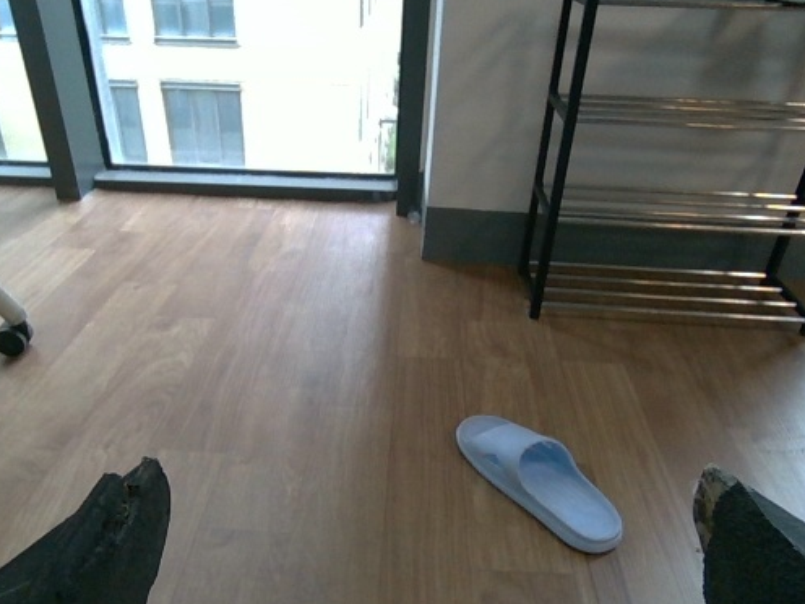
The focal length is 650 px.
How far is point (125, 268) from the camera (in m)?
1.324
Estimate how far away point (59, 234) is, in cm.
147.8
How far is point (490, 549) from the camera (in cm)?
71.7
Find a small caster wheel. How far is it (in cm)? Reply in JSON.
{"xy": [13, 338], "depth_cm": 103.8}
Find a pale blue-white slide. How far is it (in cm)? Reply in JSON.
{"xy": [525, 463], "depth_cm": 77.6}
